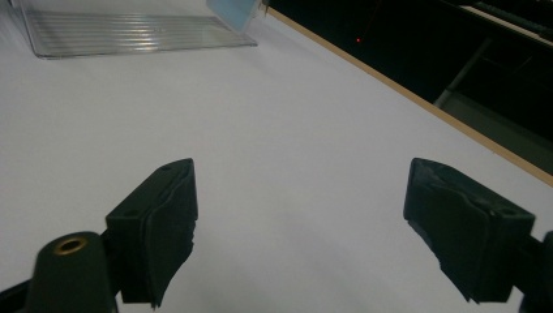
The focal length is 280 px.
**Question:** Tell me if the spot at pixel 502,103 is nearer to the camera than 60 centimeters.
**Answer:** no

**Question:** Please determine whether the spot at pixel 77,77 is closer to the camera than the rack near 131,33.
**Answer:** yes

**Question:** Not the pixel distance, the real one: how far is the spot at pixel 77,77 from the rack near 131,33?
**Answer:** 105 millimeters

